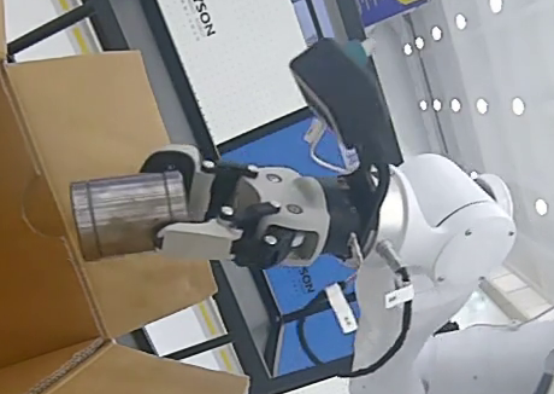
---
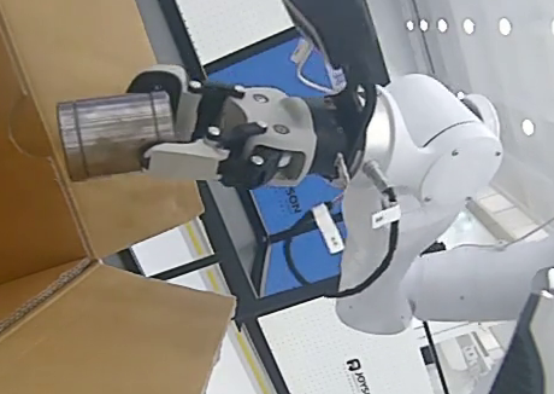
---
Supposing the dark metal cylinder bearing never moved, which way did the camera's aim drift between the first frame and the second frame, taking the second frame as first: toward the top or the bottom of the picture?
The top.

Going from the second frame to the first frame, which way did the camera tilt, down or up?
Up.

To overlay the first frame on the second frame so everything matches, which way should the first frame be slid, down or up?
Up.

